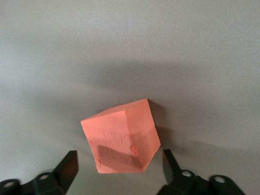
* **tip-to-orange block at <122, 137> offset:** right: 0.3 cm; up: 2.8 cm; back: 2.2 cm
